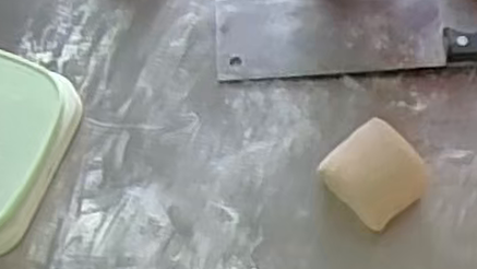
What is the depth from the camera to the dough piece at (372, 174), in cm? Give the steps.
Edges: (344, 140), (410, 207)
True size parallel to the image plane ≈ 6.6 cm
Size in pixels = sqrt((410 - 344)^2 + (207 - 140)^2) = 94 px
Focal length ≈ 770 px
Distance from the camera = focal length * true size / size in pixels = 770 * 6.6 / 94 = 54.1 cm
